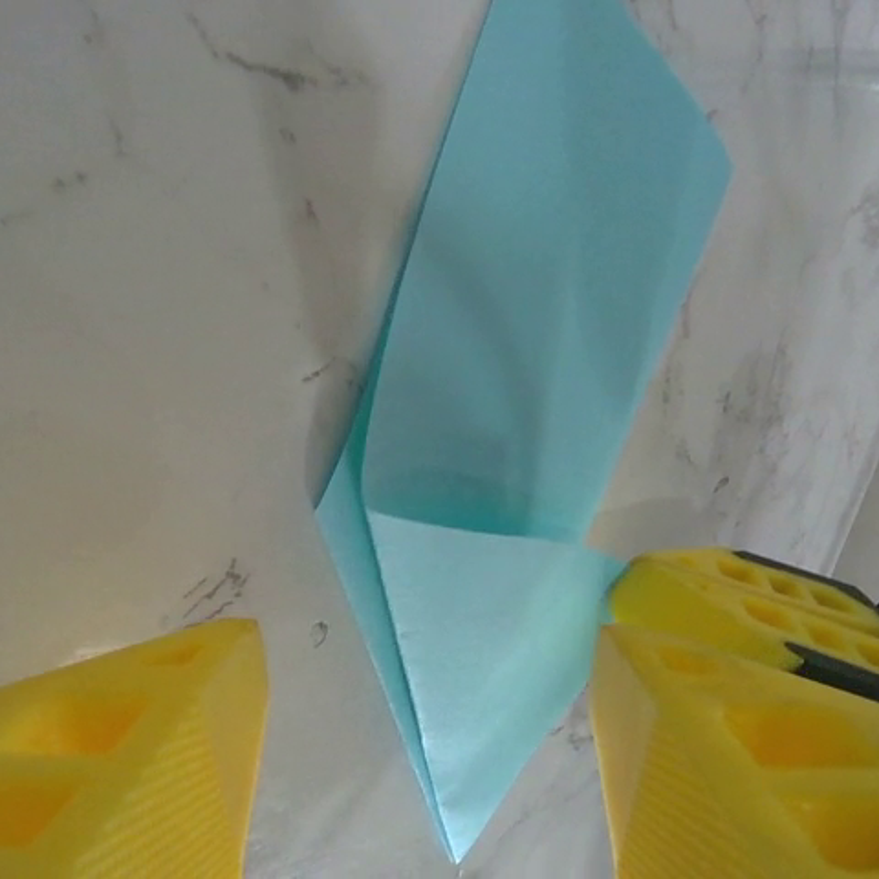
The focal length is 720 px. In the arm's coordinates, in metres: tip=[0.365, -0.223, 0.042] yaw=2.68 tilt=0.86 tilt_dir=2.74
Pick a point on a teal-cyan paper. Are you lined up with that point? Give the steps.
Teal-cyan paper: pixel (581, 174)
Spot straight below the gripper: (285, 567)
Error right in the picture: about 0.076 m
Error up in the picture: about 0.051 m
Picture right, in the arm's axes = (cos(yaw), sin(yaw)) = (cos(2.68), sin(2.68)) = (-0.895, 0.445)
Picture up, in the arm's axes = (-sin(yaw), cos(yaw)) = (-0.445, -0.895)
Move = error right * picture right + error up * picture up = 0.076 * (-0.895, 0.445) + 0.051 * (-0.445, -0.895) = (-0.091, -0.012) m
Target = tip + move = (0.365, -0.223) + (-0.091, -0.012) = (0.274, -0.235) m
Distance to move = sqrt((-0.091)^2 + (-0.012)^2) = 0.092 m
Lined up (within 0.02 m)? 0.092 >= 0.02, so no
